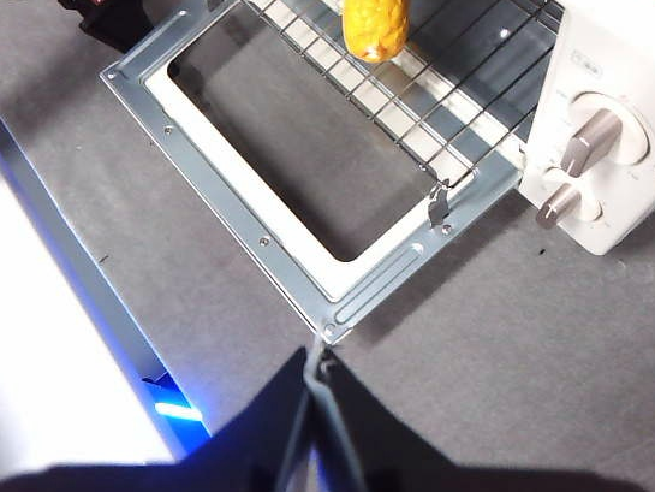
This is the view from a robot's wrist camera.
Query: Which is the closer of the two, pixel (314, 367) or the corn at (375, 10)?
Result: pixel (314, 367)
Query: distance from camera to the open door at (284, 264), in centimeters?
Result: about 36.4 centimeters
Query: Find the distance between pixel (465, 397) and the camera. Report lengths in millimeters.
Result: about 355 millimeters
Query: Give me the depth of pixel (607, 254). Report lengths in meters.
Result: about 0.361 meters
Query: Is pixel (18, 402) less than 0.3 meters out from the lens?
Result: no
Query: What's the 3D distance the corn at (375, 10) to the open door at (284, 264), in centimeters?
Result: about 16.5 centimeters
